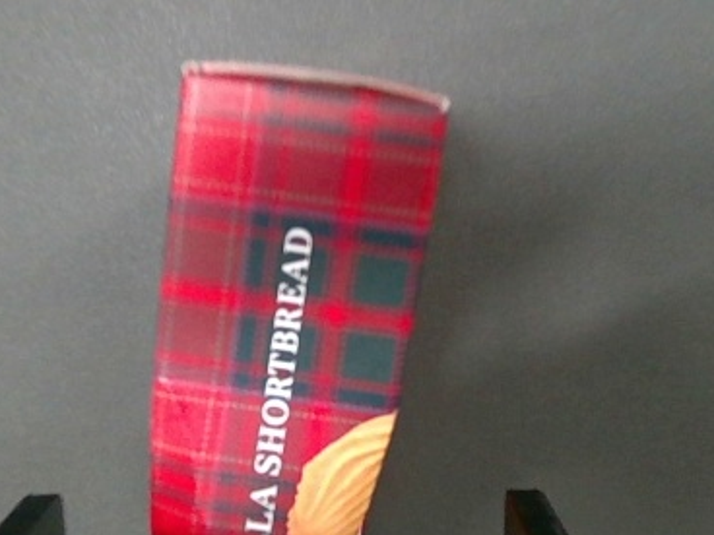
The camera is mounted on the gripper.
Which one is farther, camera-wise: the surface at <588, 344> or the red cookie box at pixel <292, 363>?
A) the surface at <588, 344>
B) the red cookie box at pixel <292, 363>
A

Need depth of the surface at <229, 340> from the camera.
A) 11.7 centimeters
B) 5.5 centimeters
A

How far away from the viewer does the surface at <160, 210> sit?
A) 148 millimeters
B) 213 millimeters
B

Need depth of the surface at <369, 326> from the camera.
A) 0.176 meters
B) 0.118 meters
B

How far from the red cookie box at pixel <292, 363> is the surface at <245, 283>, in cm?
1.5 centimeters.

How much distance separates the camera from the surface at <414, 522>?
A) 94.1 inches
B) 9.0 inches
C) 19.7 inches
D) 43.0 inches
B

